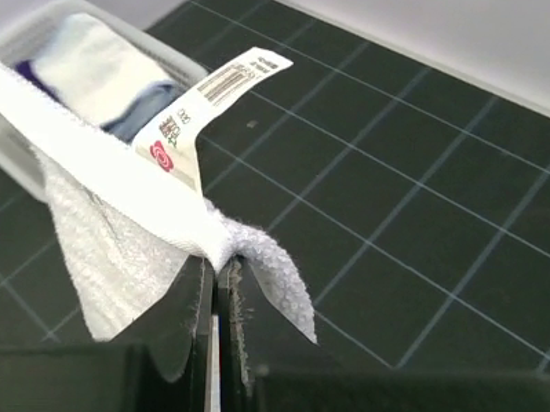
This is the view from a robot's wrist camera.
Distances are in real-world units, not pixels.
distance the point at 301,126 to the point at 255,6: 29.1 cm.
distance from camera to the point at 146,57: 70.3 cm.
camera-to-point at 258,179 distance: 71.2 cm.
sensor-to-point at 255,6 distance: 92.0 cm.
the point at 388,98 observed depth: 77.5 cm.
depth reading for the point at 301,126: 75.8 cm.
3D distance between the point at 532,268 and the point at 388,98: 29.7 cm.
